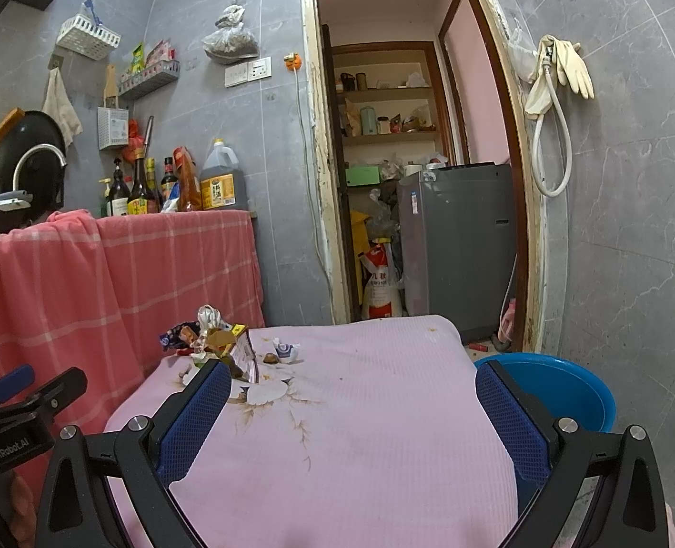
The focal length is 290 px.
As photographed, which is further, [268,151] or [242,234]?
[268,151]

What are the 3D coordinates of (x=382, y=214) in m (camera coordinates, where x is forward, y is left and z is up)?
(1.844, -0.286, 0.383)

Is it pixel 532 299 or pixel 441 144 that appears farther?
pixel 441 144

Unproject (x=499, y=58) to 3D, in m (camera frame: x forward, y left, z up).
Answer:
(0.747, -0.595, 0.816)

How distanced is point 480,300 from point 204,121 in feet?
4.518

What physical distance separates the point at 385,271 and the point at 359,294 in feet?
0.737

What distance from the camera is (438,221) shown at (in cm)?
120.0

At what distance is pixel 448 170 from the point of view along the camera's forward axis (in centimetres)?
115.2

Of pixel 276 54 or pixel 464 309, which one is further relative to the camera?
pixel 464 309

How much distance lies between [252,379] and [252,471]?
0.504ft

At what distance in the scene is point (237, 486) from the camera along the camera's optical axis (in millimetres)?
172

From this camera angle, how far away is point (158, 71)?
0.705 m

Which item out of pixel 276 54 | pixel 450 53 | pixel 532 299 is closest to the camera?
pixel 276 54

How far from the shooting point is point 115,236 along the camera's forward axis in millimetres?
318

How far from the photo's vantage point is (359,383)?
1.000 ft

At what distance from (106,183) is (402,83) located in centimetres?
214.3

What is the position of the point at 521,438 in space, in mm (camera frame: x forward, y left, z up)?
(64, -54, -49)

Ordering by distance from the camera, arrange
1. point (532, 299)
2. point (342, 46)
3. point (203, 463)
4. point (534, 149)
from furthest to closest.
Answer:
point (342, 46) → point (532, 299) → point (534, 149) → point (203, 463)

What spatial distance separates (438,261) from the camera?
123.6 cm

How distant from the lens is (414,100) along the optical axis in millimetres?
1961

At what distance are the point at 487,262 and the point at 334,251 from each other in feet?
2.510

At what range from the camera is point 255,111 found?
0.824 meters

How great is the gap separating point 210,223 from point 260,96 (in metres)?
0.518
